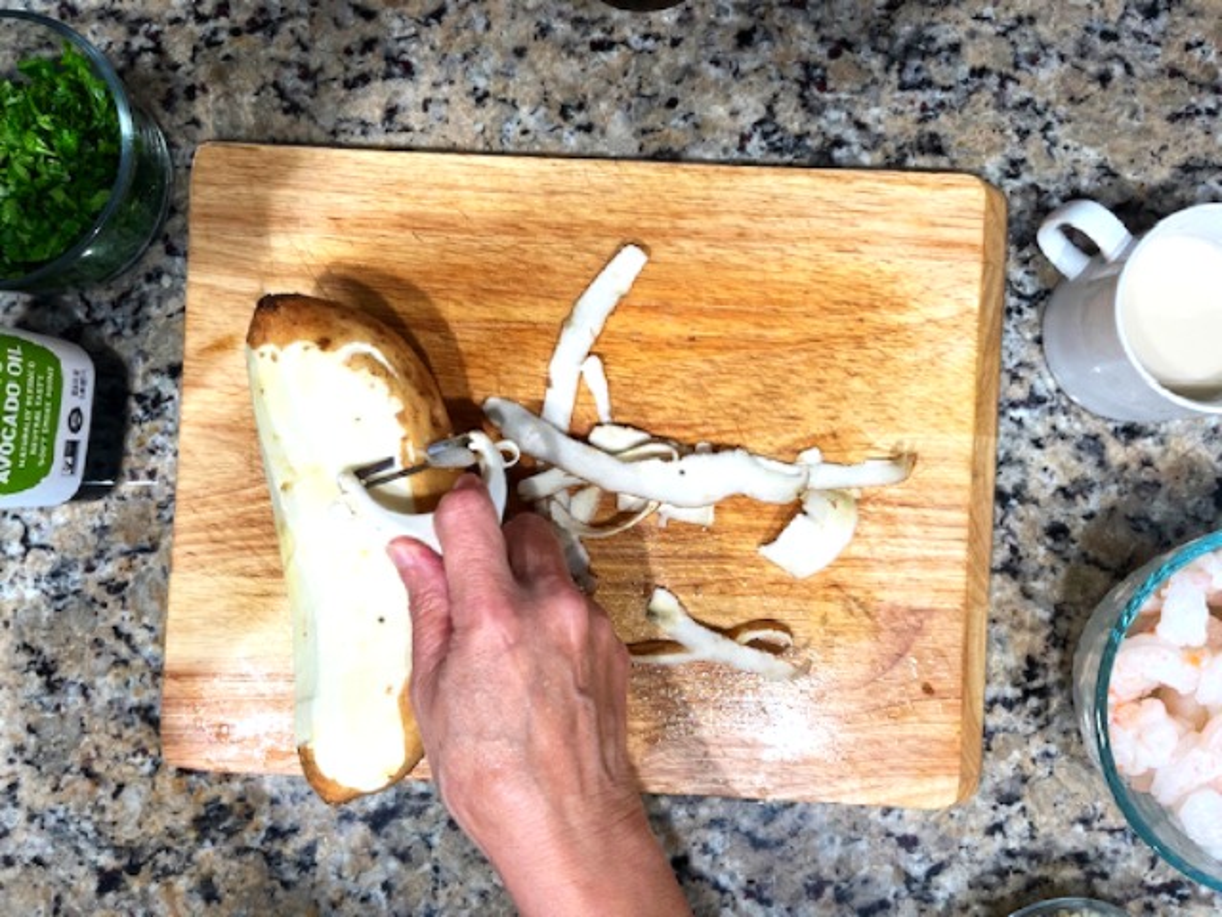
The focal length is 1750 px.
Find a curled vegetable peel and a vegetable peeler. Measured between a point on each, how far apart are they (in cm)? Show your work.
Curled vegetable peel: pixel (713, 640), depth: about 81.2 cm
Vegetable peeler: pixel (432, 459), depth: about 77.5 cm
Gap across the image: about 15.2 cm
Depth gap = 81.2 - 77.5 = 3.7 cm
Total distance = sqrt(gap across the image^2 + depth gap^2) = sqrt(15.2^2 + 3.7^2) = 15.6 cm
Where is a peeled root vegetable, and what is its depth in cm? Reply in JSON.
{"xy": [327, 541], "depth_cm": 77.6}
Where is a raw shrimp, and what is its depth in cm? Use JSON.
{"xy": [1152, 667], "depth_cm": 77.6}
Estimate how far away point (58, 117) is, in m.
0.81
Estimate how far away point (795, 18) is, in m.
0.85
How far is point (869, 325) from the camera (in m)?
0.82
